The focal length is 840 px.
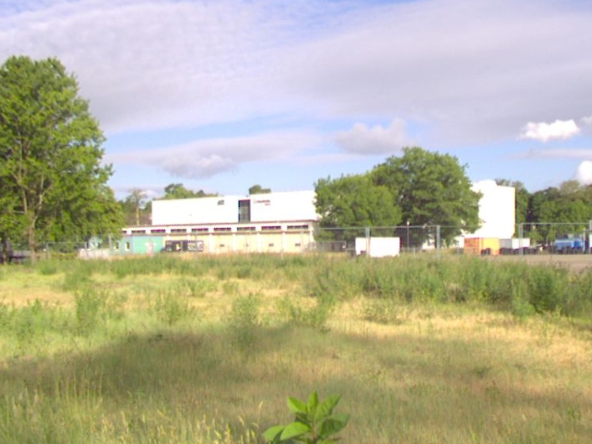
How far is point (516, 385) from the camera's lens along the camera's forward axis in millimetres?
8712

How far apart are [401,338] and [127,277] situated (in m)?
22.2

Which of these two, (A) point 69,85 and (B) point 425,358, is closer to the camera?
(B) point 425,358

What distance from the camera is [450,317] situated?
51.9 feet

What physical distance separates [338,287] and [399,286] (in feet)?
7.19

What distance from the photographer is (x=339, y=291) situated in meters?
18.0

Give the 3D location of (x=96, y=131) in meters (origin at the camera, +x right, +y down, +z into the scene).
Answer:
(-11.08, -4.87, 46.60)

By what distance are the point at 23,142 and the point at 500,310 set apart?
113ft

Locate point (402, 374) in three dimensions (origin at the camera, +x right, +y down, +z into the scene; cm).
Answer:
(122, 170, 955)

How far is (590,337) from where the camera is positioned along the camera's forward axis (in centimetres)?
1264

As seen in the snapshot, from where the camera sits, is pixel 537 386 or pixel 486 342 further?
pixel 486 342

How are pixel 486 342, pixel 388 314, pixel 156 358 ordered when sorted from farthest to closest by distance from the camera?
pixel 388 314 > pixel 486 342 > pixel 156 358

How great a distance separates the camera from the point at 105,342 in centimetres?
1254

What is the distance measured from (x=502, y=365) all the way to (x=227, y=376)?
336cm

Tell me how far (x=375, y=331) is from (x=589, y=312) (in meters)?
3.90

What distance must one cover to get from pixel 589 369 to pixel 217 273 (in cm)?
2191

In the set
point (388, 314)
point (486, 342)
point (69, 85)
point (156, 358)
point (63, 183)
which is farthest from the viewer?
point (69, 85)

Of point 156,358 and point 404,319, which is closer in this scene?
point 156,358

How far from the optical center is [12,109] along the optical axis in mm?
42934

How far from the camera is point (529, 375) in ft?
30.8

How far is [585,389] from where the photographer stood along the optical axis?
8.32m

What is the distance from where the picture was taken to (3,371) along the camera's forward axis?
29.9ft

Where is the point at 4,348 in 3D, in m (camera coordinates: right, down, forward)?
(-4.07, 1.72, 11.64)
